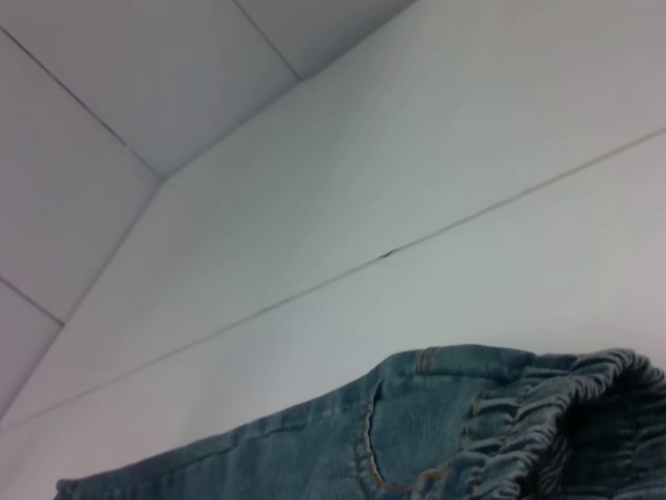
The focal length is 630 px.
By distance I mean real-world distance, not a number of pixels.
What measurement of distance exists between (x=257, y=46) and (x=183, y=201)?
289 millimetres

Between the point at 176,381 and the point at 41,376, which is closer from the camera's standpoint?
the point at 176,381

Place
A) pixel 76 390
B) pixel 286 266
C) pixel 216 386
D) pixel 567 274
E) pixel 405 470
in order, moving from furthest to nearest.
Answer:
pixel 76 390, pixel 286 266, pixel 216 386, pixel 567 274, pixel 405 470

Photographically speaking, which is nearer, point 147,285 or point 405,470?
point 405,470

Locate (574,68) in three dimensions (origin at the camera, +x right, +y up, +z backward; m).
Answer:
(0.188, 0.141, -0.496)

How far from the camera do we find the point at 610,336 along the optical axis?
0.30 metres

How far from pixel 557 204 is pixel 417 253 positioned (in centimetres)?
10.8

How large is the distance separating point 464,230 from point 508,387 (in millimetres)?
208

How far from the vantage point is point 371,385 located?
0.32 m

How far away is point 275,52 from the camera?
105.8 centimetres

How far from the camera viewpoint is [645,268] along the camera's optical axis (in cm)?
31.1

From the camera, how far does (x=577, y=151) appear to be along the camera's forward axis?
1.371ft

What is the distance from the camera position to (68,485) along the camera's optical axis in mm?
567

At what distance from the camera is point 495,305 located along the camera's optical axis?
366 millimetres

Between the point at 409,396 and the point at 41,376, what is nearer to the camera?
the point at 409,396

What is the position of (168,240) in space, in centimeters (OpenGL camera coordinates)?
(-25.3, 1.5, -98.2)

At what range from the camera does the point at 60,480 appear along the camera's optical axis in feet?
1.92

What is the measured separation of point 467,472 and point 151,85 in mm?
1063

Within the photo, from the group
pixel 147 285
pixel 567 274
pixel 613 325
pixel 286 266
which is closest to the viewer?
pixel 613 325

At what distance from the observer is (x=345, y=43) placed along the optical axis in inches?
40.36

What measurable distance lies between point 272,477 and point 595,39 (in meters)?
0.41

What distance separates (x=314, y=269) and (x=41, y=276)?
0.66 meters

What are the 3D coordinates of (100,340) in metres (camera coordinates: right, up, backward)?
(-0.310, -0.121, -0.854)
